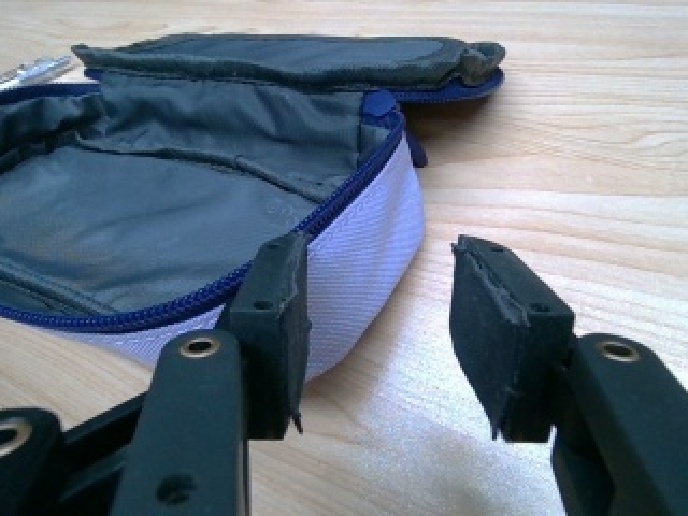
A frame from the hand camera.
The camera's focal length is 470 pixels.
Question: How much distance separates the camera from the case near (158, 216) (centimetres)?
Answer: 18.8

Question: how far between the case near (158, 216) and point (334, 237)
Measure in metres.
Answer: 0.113

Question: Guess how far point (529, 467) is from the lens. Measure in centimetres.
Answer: 11.4

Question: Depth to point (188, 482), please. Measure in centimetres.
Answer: 4.9

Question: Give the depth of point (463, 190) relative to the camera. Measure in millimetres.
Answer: 184

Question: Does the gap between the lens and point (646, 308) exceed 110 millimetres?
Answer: Yes

